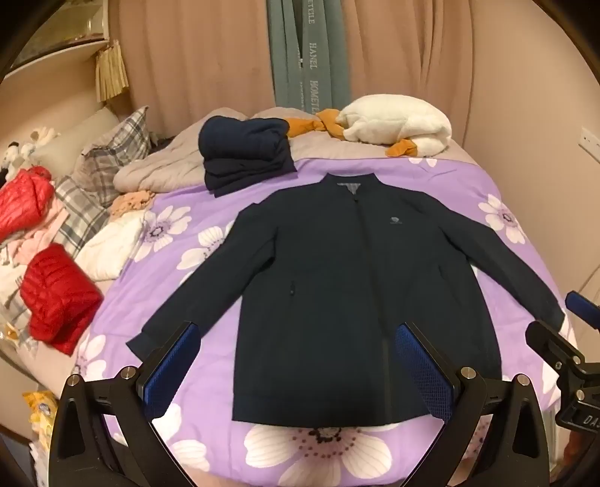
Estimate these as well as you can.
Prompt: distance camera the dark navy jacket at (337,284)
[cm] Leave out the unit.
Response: 42.6

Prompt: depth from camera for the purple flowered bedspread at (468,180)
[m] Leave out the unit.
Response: 0.630

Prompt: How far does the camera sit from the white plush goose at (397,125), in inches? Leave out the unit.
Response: 26.5

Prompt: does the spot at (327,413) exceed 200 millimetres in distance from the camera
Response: yes

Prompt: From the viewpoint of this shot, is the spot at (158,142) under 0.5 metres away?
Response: no

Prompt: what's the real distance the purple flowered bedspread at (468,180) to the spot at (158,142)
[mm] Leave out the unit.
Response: 1557

